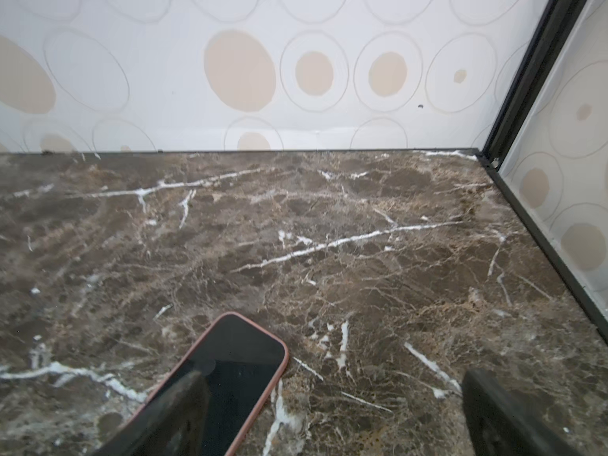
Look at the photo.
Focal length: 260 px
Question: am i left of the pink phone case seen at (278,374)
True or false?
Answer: False

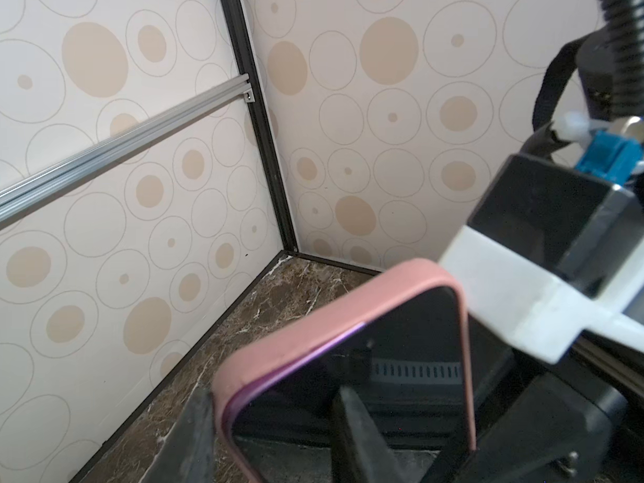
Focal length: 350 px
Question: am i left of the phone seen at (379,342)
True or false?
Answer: True

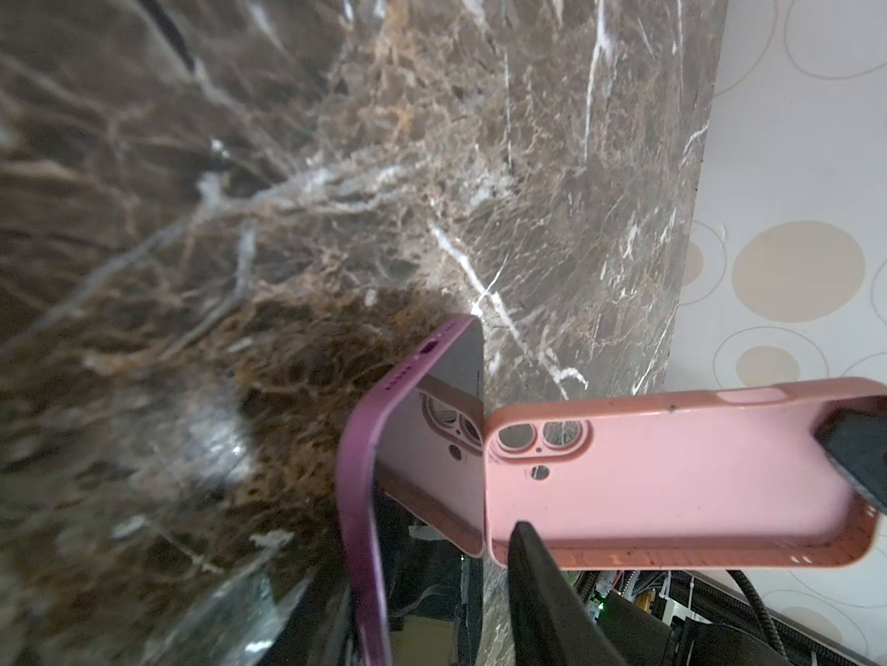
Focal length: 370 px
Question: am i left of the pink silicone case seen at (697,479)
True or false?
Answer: True

